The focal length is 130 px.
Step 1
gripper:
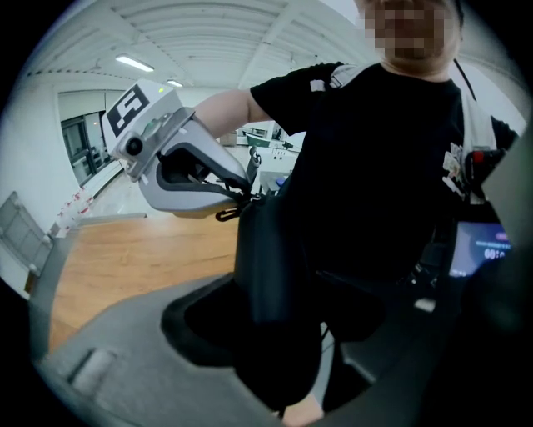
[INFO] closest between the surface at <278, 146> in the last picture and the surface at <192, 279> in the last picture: The surface at <192, 279> in the last picture
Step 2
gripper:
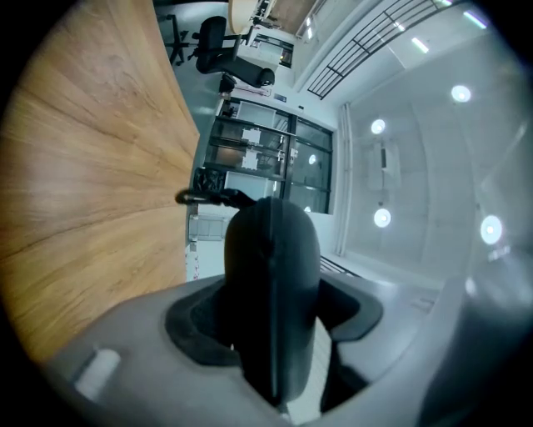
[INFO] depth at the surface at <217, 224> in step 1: 52 cm
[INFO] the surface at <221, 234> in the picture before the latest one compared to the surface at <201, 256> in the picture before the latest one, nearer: The surface at <201, 256> in the picture before the latest one
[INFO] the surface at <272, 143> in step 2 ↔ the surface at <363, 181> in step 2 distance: 314 cm
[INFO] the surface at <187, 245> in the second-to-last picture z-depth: 42 cm
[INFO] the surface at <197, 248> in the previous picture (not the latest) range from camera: 42 cm
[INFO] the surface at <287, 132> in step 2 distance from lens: 364 cm
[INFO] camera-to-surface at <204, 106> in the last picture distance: 199 cm
